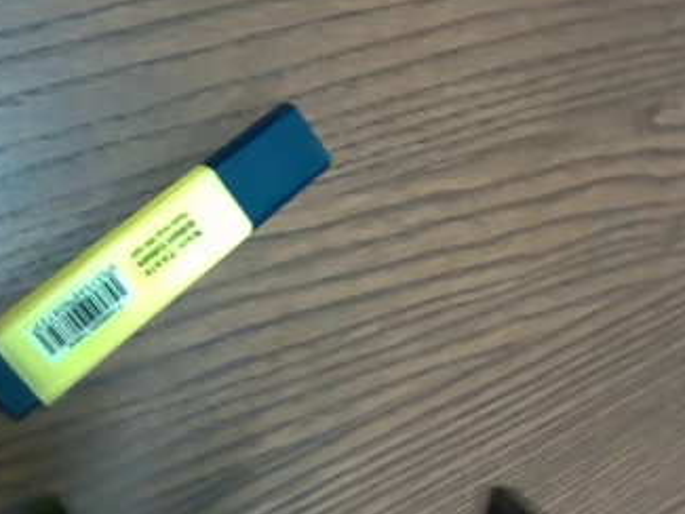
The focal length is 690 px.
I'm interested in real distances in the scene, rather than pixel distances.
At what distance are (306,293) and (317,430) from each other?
0.04 m

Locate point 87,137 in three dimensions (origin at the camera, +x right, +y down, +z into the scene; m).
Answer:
(-0.073, -0.034, 0.190)

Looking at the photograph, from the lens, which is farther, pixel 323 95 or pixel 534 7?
pixel 534 7

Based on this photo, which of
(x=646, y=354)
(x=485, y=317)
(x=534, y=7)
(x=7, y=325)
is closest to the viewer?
(x=7, y=325)

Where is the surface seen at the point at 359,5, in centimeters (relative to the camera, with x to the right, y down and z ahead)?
(0.5, -8.6, 24.2)

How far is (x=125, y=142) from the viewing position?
0.20 m

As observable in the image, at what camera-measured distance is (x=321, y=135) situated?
0.23m

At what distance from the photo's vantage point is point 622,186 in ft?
1.00

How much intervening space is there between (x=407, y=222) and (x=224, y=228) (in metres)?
0.08

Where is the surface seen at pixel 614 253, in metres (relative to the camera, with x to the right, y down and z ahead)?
(0.111, -0.001, 0.300)

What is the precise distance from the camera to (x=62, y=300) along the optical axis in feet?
0.56

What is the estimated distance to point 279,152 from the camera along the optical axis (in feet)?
0.67

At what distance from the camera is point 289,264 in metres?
0.22

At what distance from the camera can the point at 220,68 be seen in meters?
0.21

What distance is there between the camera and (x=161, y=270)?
0.18m

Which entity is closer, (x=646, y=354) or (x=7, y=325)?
(x=7, y=325)

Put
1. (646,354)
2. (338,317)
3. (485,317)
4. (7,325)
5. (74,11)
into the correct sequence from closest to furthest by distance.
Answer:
(7,325), (74,11), (338,317), (485,317), (646,354)

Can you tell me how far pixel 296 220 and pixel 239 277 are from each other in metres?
0.03

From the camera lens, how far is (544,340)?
0.906ft

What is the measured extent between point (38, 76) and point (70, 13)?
0.069 ft

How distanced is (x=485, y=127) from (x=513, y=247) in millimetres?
47

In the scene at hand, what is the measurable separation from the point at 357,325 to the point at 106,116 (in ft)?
0.34

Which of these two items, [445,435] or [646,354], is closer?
[445,435]
